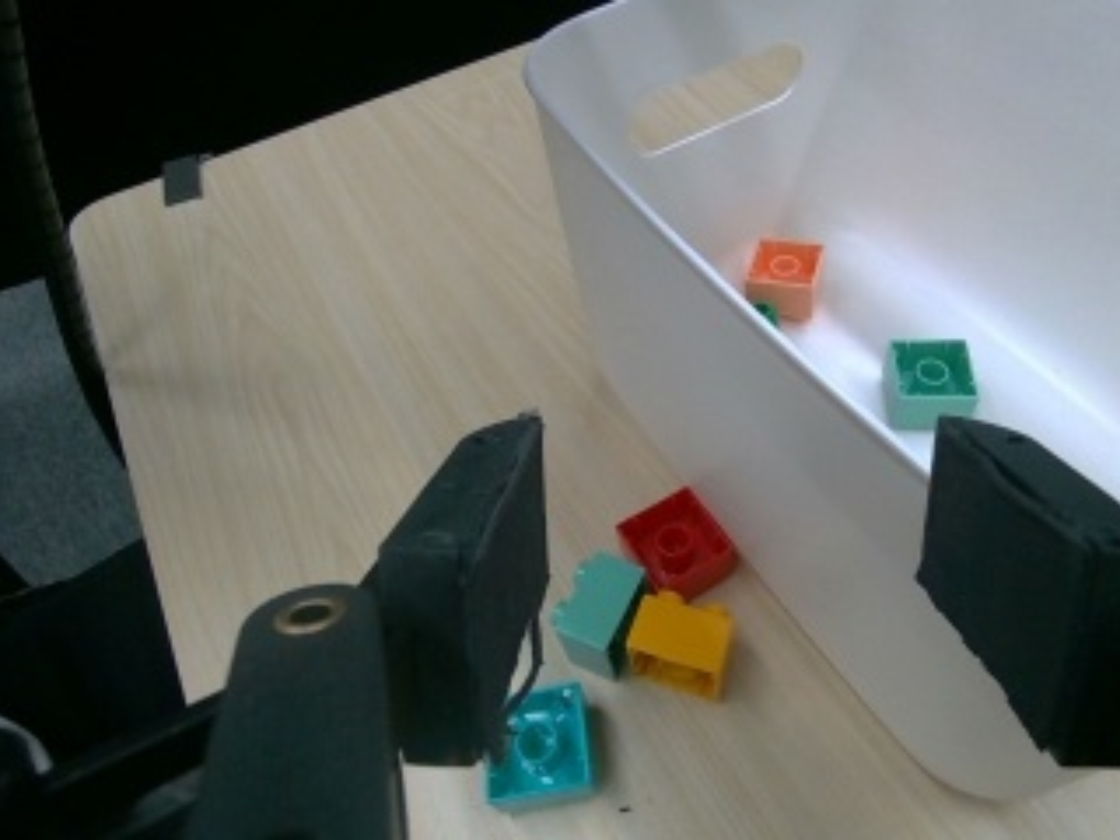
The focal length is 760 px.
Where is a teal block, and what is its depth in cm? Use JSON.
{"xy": [596, 610], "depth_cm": 25.0}
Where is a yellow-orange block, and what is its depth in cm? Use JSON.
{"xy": [680, 642], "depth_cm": 24.3}
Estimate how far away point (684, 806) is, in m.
0.242
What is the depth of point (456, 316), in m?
0.379
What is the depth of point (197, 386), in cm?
36.0
